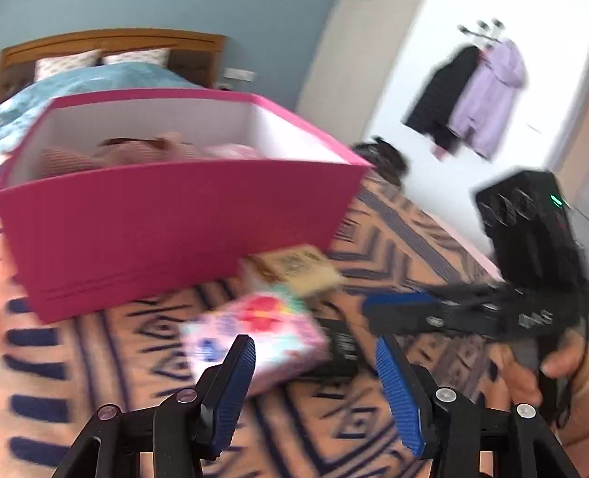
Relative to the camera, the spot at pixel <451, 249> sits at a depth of 0.421 m.
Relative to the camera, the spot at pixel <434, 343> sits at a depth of 0.240 m.
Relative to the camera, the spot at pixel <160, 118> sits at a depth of 0.317 m.
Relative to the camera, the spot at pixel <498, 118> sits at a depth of 1.083 m.
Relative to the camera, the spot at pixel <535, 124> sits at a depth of 0.964 m.
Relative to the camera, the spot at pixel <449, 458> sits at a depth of 0.043 m.
